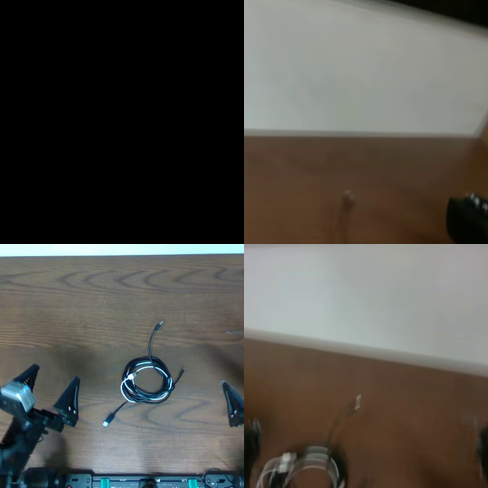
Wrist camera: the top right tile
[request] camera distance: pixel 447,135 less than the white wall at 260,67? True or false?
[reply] false
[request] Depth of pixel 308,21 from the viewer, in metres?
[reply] about 0.609 metres
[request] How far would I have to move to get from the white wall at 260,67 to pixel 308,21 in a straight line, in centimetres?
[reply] about 15.1 centimetres
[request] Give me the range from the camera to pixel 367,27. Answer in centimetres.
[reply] about 69.1 centimetres
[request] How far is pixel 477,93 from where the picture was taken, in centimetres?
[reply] about 104.5 centimetres
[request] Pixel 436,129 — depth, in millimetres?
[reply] about 1050 millimetres
